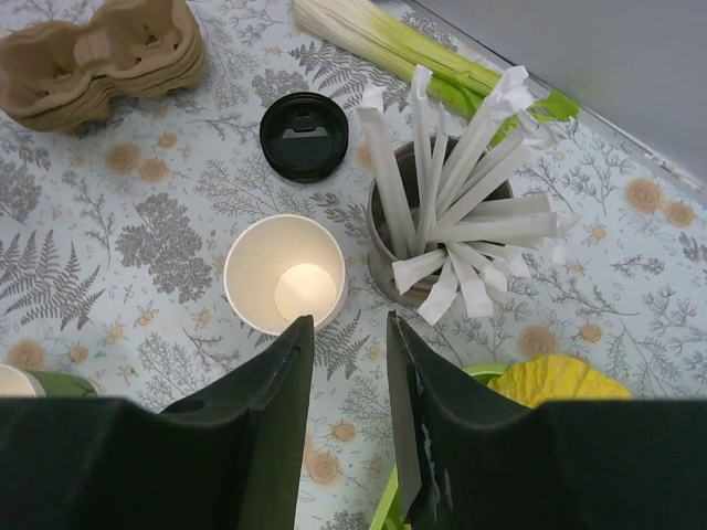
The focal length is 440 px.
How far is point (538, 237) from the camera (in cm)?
25.5
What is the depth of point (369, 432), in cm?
42.1
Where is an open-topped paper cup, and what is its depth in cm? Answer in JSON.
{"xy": [285, 267], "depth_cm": 40.7}
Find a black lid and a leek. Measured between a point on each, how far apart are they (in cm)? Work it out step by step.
Black lid: pixel (305, 126), depth ≈ 45.8 cm
Leek: pixel (355, 24), depth ≈ 48.2 cm
Gap across the image ≈ 13.4 cm
Depth gap = 48.2 - 45.8 = 2.4 cm
Total distance = √(gap across the image² + depth gap²) = √(13.4² + 2.4²) = 13.6 cm
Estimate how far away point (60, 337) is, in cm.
45.1
